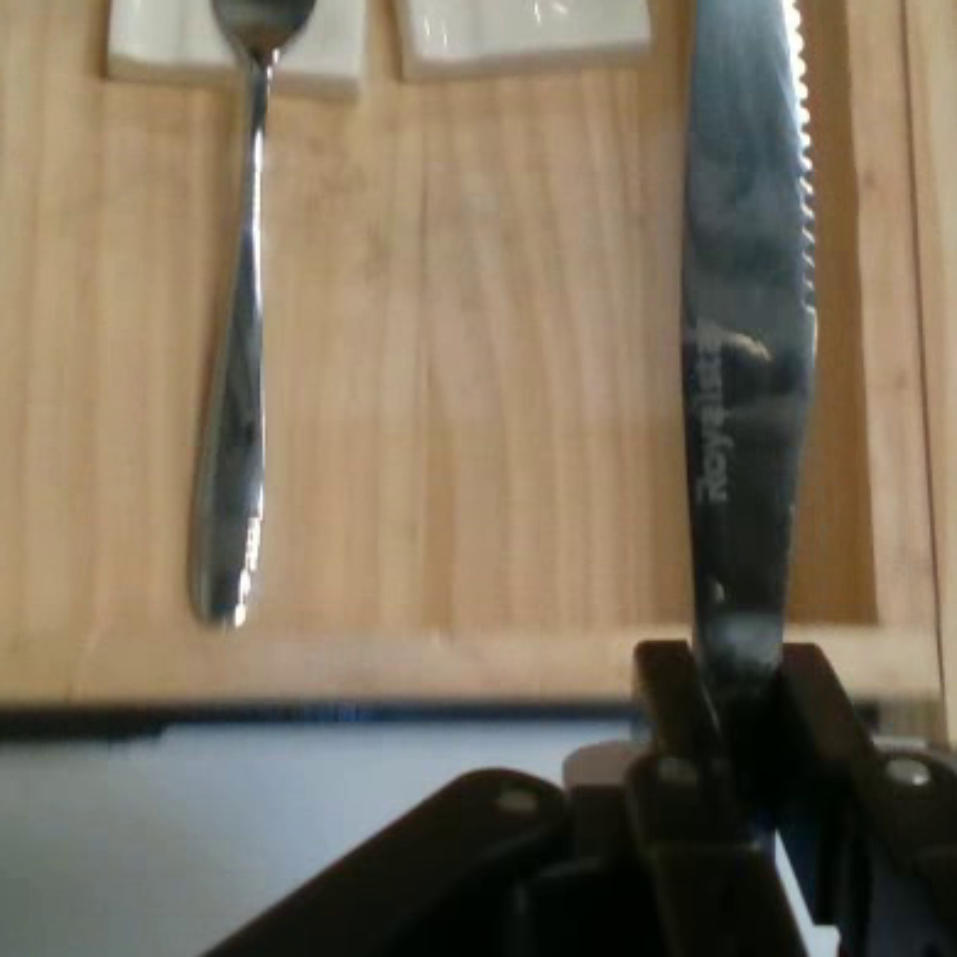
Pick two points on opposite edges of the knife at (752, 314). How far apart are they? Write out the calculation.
Physical span ~ 1.4 cm
Edge pixels: (683, 314), (813, 314)
Apparent span = 813 - 683 = 130 px
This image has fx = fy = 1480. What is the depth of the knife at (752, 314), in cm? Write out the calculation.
Distance = focal length * physical span / apparent span = 1480 * 1.4 / 130 = 15.9 cm
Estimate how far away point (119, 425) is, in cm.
43.3
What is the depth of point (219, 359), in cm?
43.4
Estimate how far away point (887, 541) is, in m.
0.363
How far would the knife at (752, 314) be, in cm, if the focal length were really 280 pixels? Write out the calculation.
Distance = focal length * physical span / apparent span = 280 * 1.4 / 130 = 3.0 cm
